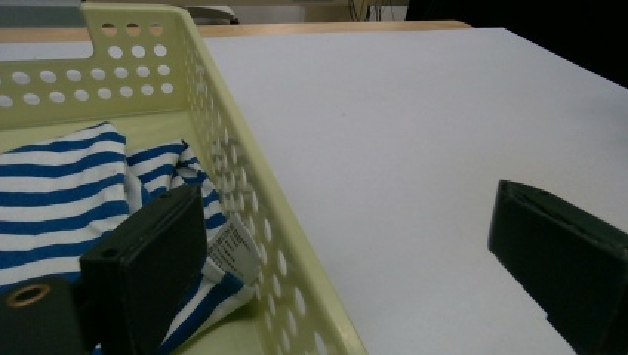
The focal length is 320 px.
The striped cloth seen at (58,193) and the basket wall seen at (222,126) are 10.1 centimeters apart.
The white label seen at (233,247) and the point at (351,36) are 41.4 centimeters apart.
The point at (548,74) and the point at (366,36) are 27.5 centimeters apart.
The point at (548,296) and the point at (372,320) are 11.3 centimeters apart.
